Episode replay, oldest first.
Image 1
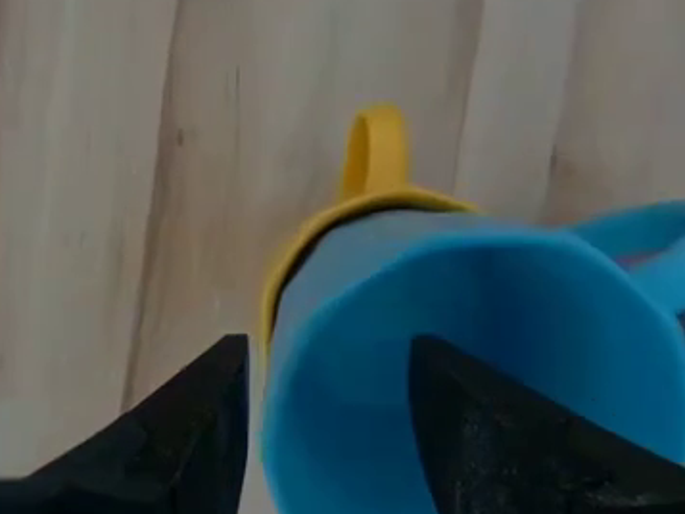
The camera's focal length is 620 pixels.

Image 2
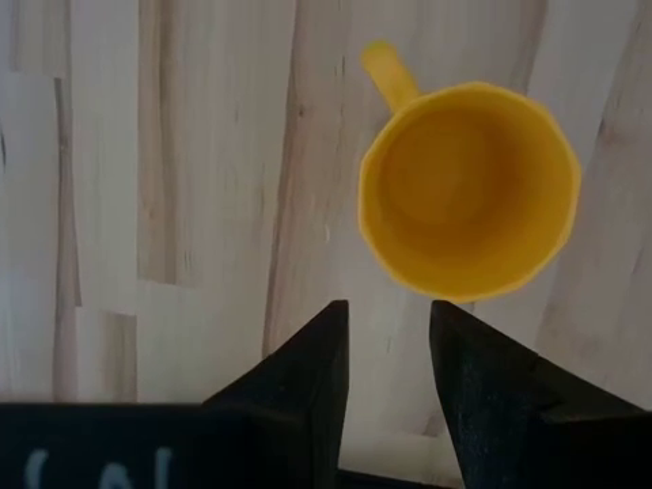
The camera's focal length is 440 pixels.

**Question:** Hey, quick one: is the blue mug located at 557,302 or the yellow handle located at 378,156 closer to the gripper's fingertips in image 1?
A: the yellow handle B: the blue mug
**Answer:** B: the blue mug

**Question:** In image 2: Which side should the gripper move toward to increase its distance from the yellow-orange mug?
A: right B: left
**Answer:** B: left

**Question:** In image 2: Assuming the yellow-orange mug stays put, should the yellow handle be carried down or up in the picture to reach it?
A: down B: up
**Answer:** A: down

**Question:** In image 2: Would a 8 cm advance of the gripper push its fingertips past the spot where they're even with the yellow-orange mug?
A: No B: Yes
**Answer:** A: No

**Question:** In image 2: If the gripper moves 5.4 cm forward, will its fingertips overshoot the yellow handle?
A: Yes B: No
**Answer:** B: No

